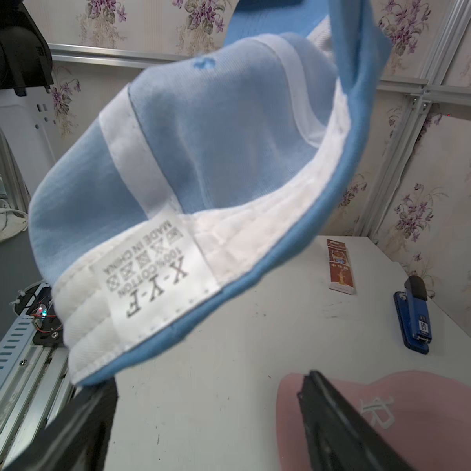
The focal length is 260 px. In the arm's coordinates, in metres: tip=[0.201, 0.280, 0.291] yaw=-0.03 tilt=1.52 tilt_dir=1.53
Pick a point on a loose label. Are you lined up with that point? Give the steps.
Loose label: at (154, 269)
Spot straight below the gripper: (204, 384)
Error right in the picture ≈ -0.020 m
Error up in the picture ≈ 0.011 m
Picture right, in the arm's axes = (cos(yaw), sin(yaw)) = (cos(-0.03), sin(-0.03)) = (1.000, -0.030)
Picture up, in the arm's axes = (-sin(yaw), cos(yaw)) = (0.030, 1.000)
Move = error right · picture right + error up · picture up = -0.020 · (1.000, -0.030) + 0.011 · (0.030, 1.000) = (-0.020, 0.012) m
New position = tip + move = (0.201, 0.280) + (-0.020, 0.012) = (0.181, 0.292) m
Distance to move = √((-0.020)² + 0.012²) = 0.023 m
Lined up (within 0.02 m)? 0.023 ≥ 0.02, so no
